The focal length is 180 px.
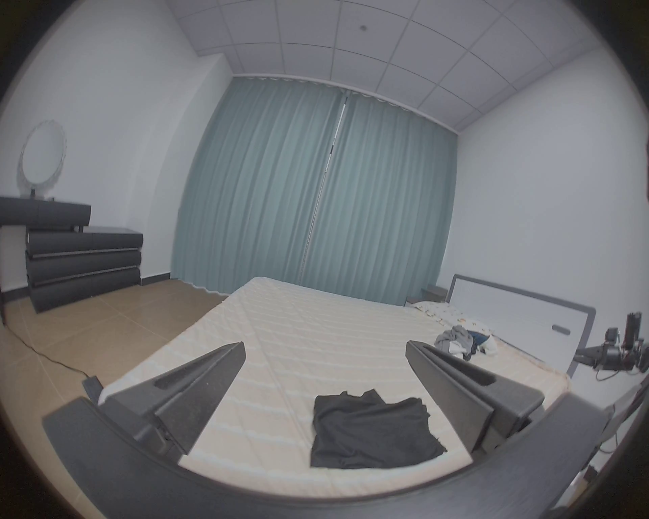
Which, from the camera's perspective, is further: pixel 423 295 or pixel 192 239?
pixel 423 295

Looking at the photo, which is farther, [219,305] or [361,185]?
[361,185]

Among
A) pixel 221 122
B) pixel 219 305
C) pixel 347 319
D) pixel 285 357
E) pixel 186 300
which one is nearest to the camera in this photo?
pixel 285 357

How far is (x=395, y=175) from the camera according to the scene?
183.9cm

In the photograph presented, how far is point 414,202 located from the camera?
1.88 meters

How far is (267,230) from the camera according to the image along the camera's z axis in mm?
1810

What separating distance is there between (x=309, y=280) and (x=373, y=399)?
1528mm

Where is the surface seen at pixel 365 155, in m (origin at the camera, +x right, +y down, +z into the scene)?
(0.477, -1.199, 1.801)

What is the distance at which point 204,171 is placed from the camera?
168.1cm

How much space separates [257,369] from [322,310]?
67.4cm

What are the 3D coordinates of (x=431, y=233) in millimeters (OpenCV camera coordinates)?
(1309, -319, 1926)

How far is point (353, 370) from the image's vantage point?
0.55m

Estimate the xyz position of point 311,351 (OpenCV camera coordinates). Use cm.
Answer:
(-4.6, 34.7, 61.8)

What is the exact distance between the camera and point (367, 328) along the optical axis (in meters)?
0.94

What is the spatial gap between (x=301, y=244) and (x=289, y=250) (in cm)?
13.9

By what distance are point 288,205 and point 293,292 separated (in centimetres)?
97.8

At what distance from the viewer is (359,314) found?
3.807ft

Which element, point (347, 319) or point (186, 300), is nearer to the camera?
point (347, 319)

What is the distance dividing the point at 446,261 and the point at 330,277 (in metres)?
1.45

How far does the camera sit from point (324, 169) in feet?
5.87

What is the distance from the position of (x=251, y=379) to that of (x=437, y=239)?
2.30 meters

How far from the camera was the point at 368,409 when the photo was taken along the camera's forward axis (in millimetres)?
362

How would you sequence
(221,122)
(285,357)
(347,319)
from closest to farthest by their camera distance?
(285,357) < (347,319) < (221,122)
